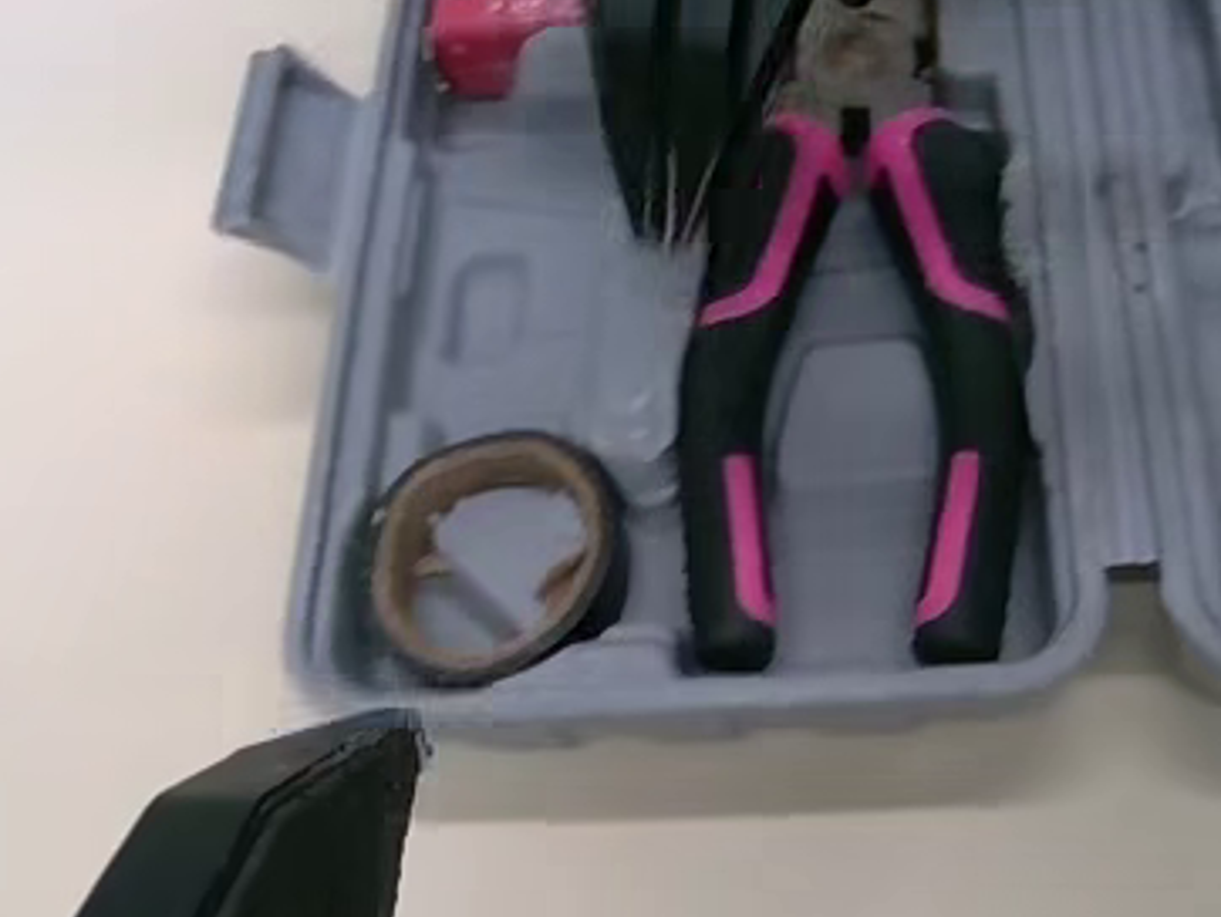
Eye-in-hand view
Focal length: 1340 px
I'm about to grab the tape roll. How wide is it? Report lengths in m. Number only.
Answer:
0.041
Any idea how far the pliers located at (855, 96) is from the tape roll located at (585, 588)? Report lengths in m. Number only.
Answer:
0.099
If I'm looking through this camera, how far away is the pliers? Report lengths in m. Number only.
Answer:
0.228
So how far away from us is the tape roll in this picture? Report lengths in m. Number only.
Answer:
0.200
